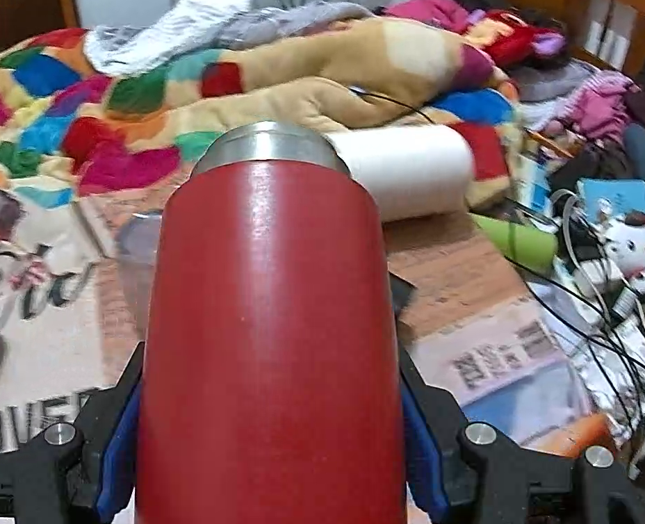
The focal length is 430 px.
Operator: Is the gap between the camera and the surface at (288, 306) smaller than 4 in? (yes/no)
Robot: yes
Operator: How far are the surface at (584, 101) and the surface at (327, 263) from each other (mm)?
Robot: Somewhere around 1133 mm.
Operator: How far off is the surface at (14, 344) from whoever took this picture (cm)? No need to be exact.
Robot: I'd estimate 29 cm.
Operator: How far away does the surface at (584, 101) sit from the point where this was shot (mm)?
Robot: The surface at (584, 101) sits about 895 mm away.
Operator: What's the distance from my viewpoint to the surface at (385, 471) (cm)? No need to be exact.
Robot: About 7 cm from the camera.
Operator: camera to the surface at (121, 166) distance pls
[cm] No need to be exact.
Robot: Roughly 57 cm from the viewpoint.
